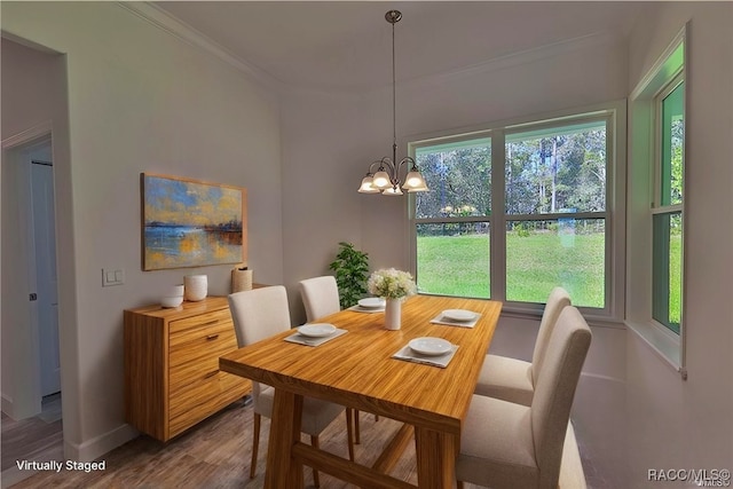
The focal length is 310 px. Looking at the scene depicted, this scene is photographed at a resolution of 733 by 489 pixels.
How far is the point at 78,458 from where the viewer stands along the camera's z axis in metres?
1.91

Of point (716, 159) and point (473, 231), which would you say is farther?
point (473, 231)

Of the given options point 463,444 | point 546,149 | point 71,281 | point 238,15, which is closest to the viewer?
point 463,444

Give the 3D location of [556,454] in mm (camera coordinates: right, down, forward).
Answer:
(663, 733, 1093)

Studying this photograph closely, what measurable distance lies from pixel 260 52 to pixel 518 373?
3.22 metres

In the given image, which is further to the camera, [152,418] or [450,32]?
[450,32]

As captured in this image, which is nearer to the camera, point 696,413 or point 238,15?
point 696,413

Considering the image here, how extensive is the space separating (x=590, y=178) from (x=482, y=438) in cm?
232

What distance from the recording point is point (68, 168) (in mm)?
1881

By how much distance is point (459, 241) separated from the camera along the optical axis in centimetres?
308

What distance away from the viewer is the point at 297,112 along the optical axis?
3527 millimetres

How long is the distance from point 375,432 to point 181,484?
3.99 ft

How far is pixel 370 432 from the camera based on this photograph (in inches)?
89.3

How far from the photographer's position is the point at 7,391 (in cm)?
246

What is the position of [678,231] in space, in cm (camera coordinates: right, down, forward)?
(183, -7, 183)

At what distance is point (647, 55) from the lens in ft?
6.51

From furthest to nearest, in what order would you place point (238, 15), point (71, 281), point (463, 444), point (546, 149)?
point (546, 149) > point (238, 15) > point (71, 281) > point (463, 444)

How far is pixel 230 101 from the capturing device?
9.60 ft

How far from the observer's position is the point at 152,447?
2088 mm

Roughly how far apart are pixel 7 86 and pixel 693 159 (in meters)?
4.31

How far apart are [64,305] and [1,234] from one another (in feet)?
4.06

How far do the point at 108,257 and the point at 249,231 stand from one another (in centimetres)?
121

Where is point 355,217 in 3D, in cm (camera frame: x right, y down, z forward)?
(-12, -30, 344)
